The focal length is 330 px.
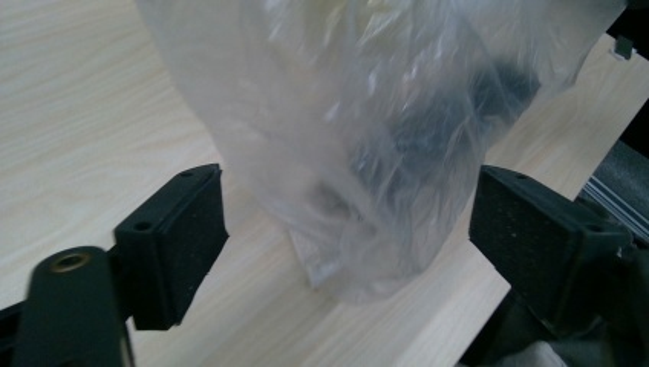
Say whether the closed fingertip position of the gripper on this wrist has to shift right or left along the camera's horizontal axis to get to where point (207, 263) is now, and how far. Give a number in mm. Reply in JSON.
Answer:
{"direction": "left", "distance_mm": 43}

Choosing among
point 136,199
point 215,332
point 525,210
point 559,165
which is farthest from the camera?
point 559,165

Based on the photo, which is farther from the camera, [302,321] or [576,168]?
[576,168]

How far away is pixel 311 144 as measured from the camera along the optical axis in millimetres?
266

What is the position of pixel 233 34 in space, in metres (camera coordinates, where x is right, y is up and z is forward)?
(-0.080, 0.132, 0.291)

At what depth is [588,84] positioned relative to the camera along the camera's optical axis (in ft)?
1.268

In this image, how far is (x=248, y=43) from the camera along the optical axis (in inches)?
11.30

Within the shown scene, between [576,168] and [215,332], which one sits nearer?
[215,332]

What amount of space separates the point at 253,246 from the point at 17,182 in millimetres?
161

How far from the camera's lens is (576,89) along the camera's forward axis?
37.8 centimetres

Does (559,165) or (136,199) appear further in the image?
(559,165)

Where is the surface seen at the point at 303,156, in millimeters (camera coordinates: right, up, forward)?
(-17, 21, 264)

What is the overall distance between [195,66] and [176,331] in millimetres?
212

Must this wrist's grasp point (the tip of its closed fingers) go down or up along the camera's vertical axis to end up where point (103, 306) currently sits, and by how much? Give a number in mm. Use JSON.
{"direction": "down", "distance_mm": 19}

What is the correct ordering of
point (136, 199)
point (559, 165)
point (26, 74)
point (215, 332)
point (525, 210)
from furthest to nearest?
point (559, 165)
point (26, 74)
point (136, 199)
point (215, 332)
point (525, 210)

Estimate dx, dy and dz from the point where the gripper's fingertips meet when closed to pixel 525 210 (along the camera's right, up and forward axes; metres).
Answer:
(0.040, -0.005, -0.029)

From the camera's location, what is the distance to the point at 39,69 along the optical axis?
26.3 cm

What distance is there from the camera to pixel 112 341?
1.91 inches

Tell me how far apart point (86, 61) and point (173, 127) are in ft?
0.328

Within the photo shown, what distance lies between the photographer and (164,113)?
264 millimetres

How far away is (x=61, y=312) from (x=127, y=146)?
0.223m

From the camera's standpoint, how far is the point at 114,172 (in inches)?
9.20

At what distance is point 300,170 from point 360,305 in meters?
0.108

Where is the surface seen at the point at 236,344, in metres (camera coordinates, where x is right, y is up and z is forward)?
(-0.052, -0.095, 0.196)

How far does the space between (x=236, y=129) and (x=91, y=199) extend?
0.366 feet

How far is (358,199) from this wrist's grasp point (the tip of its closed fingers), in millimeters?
145

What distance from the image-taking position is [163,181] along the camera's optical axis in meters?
0.237
